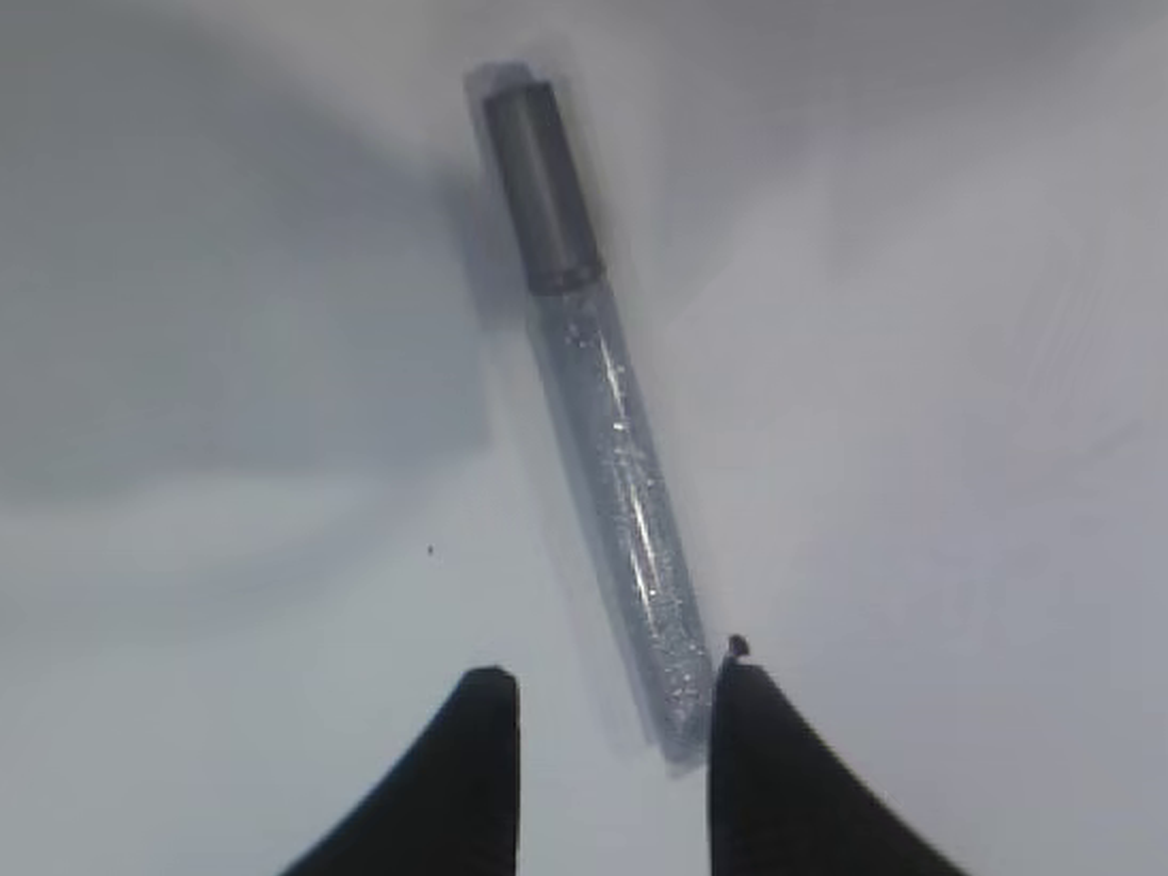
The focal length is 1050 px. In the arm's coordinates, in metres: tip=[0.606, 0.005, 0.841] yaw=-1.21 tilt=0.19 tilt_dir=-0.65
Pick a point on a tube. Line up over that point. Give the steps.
Tube: pixel (591, 429)
Spot straight below the gripper: (547, 533)
Gap right in the image ≈ 0.008 m
Gap up in the image ≈ 0.019 m
Image right, in the arm's axes = (cos(yaw), sin(yaw)) = (cos(-1.21), sin(-1.21)) = (0.353, -0.936)
Image up, in the arm's axes = (-sin(yaw), cos(yaw)) = (0.936, 0.353)
Move = gap right · image right + gap up · image up = 0.008 · (0.353, -0.936) + 0.019 · (0.936, 0.353) = (0.021, -0.001) m
Target = tip + move = (0.606, 0.005) + (0.021, -0.001) = (0.627, 0.004) m
Distance to move = √(0.021² + (-0.001)²) = 0.021 m
Already lined up (within 0.02 m)? 0.021 ≥ 0.02, so no
